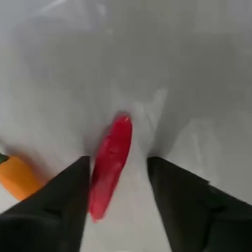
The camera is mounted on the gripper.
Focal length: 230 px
[request] What's nearer the fingertips, the red pepper @ [112, 166] or the orange pepper @ [14, 176]?
[reply] Nearer: the red pepper
